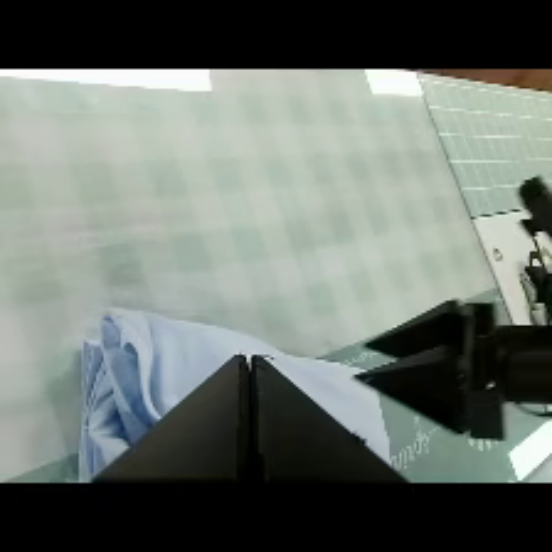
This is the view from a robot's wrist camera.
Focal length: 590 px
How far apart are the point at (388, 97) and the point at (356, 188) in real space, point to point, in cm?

20

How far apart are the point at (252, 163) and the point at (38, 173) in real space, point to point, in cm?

24

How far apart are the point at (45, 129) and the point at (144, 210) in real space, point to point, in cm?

11

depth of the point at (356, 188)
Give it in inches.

29

